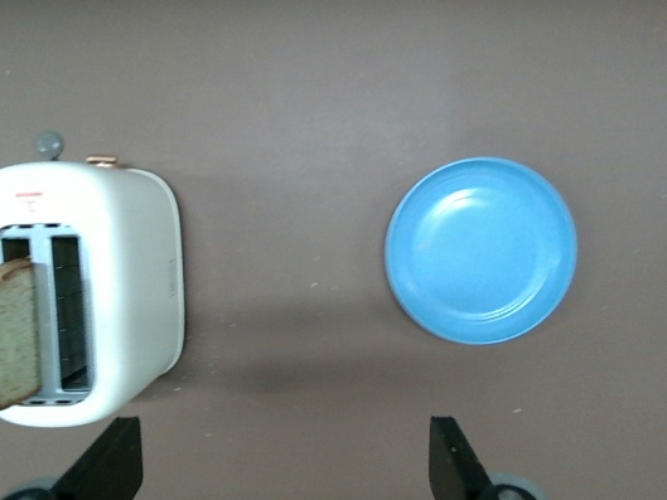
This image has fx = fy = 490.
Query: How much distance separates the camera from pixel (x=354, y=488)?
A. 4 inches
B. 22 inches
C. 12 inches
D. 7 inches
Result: B. 22 inches
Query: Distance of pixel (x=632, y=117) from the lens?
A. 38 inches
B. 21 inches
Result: B. 21 inches
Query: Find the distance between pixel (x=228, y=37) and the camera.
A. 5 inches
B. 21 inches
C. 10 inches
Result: B. 21 inches
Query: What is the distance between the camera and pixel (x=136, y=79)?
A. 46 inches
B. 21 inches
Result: B. 21 inches
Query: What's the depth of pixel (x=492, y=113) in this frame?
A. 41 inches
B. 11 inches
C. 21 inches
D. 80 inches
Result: C. 21 inches
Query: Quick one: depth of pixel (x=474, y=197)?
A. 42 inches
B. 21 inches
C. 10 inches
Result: B. 21 inches
